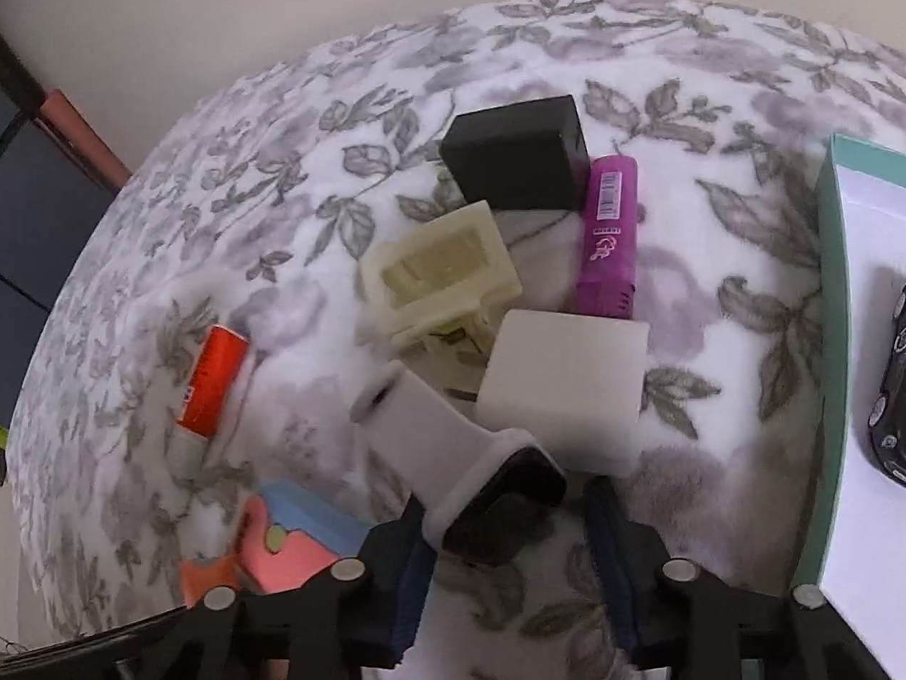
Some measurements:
- Mirror this picture across its vertical midline: is the purple tube now left or right of centre?
A) right
B) left
- B
- Moving sideways at a steady speed, the purple tube would exit the picture quickest by heading which way, right or left?
A) left
B) right
- B
